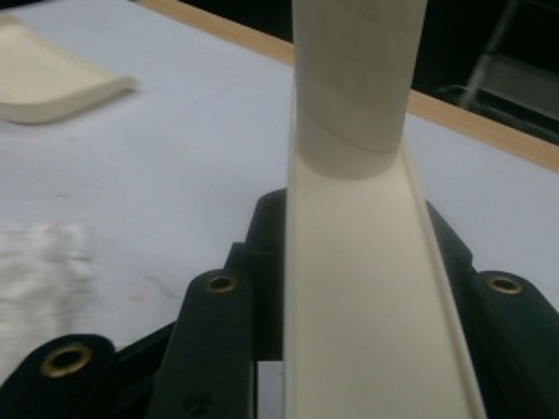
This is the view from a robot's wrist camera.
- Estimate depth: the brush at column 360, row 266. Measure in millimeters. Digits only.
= 76
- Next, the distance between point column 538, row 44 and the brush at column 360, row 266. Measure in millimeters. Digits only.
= 1635
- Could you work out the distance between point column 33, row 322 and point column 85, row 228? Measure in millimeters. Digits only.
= 62
